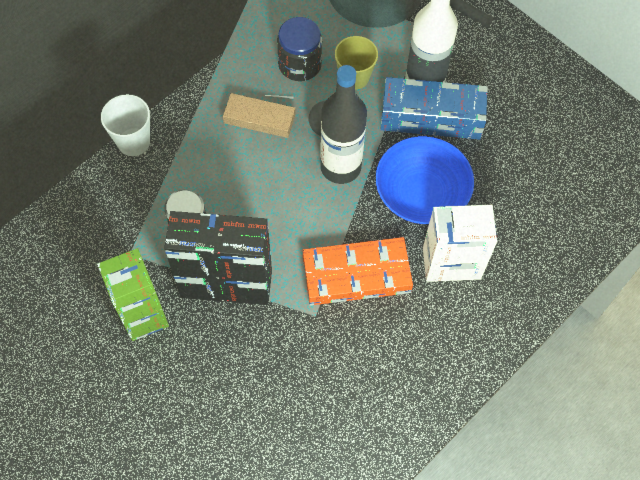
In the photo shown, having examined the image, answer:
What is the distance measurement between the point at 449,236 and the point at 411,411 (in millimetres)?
299

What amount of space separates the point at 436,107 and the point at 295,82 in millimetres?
283

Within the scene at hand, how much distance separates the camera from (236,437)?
5.263ft

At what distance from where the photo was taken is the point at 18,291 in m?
1.704

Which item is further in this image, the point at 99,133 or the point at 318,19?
the point at 99,133

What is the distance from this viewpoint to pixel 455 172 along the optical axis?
178.4 cm

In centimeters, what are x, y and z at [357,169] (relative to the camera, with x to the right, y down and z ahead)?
(6.7, -12.7, 177.0)

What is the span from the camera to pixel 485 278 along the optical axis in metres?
1.723

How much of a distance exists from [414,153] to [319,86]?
0.234 m

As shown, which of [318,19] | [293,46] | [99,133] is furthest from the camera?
[99,133]

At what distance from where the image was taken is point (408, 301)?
5.590 ft

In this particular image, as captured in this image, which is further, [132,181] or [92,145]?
[92,145]

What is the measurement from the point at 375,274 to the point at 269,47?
0.528 metres

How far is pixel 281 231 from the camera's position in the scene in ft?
5.751

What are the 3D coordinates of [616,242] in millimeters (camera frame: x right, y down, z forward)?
(528, 4, 1754)

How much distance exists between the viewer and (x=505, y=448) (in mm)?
2463

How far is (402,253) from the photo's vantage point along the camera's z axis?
169.6 centimetres

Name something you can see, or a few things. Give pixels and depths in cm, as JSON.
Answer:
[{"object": "bowl", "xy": [423, 178], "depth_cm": 179.7}]
